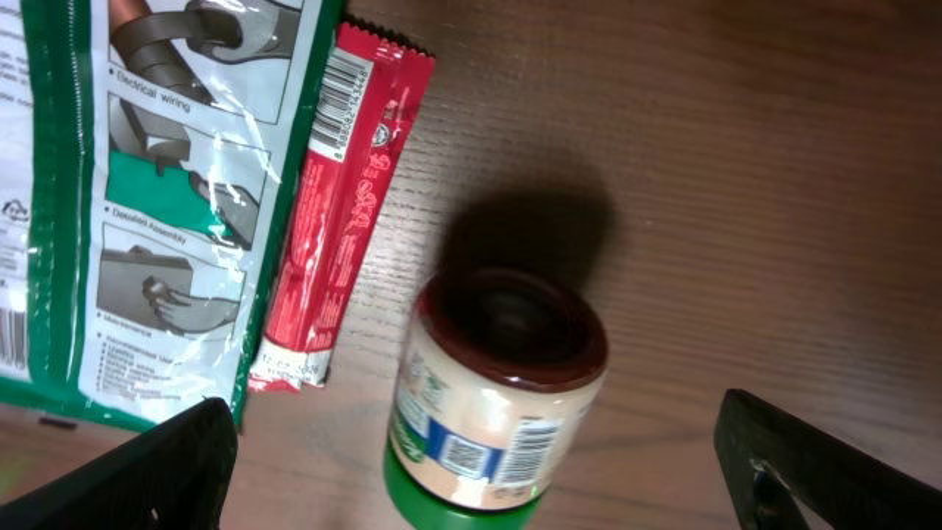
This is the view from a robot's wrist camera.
Distance from the fingertips to the red packet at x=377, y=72: 11.1 centimeters.
